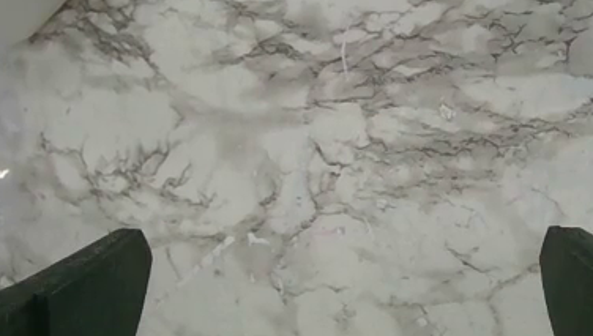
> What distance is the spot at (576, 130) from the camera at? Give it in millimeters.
354
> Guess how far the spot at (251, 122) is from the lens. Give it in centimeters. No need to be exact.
48
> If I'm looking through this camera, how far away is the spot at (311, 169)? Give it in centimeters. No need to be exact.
45
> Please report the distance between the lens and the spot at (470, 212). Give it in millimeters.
384
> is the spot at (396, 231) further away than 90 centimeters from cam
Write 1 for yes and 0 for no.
0
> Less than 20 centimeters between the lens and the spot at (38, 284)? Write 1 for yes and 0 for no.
1
